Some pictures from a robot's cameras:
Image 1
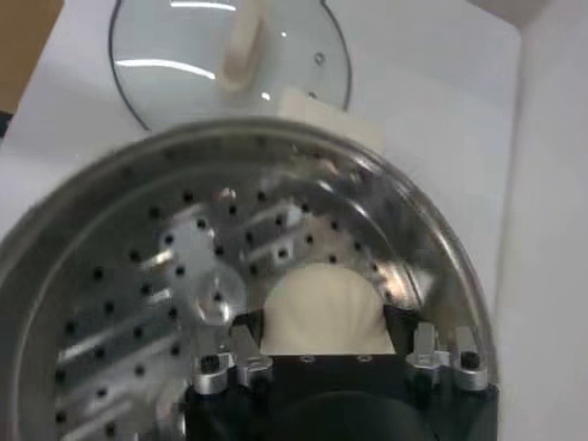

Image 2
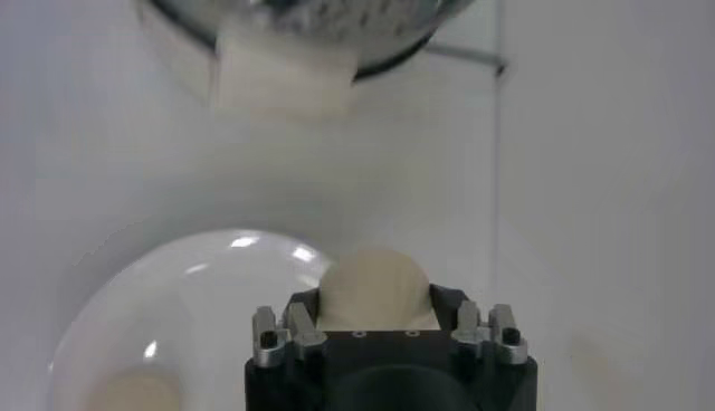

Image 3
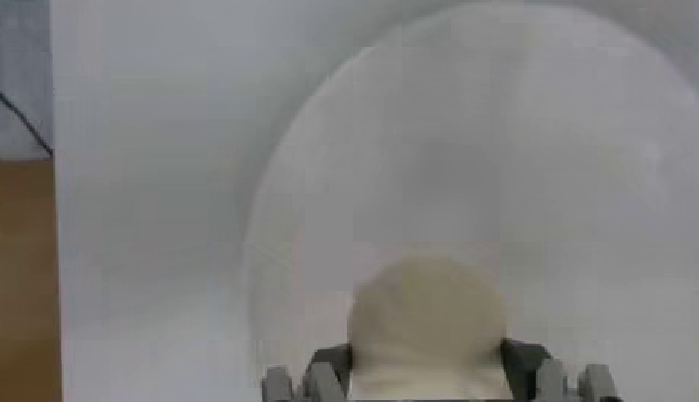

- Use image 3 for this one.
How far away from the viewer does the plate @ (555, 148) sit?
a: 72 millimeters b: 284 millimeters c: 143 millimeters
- b
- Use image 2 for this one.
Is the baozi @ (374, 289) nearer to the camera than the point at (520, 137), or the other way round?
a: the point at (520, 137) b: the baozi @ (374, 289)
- b
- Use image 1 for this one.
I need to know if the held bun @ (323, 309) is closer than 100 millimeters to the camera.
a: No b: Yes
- a
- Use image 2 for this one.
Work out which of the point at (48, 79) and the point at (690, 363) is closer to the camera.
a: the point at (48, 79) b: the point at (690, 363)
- a
